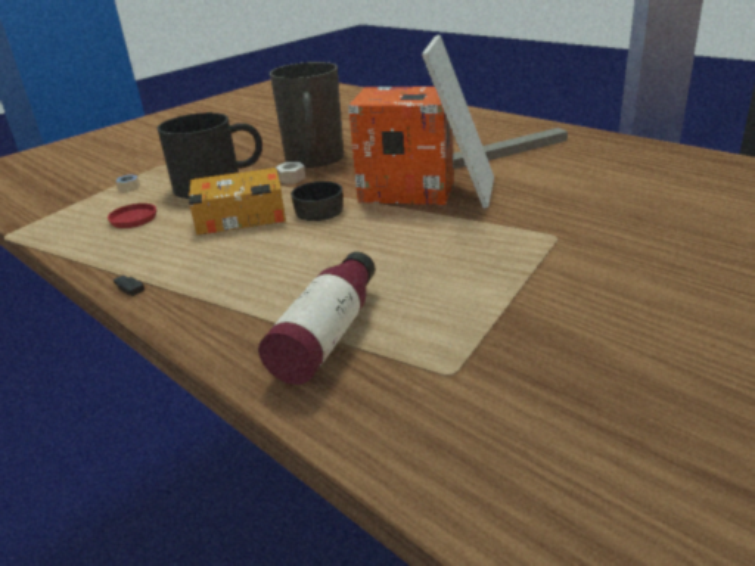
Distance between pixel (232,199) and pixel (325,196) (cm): 11.5 cm
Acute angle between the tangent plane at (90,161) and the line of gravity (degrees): 90°
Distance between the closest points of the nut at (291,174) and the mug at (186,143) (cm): 2.6 cm
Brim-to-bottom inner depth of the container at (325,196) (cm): 2.3 cm
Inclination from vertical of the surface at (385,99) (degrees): 89°
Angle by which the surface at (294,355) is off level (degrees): 90°
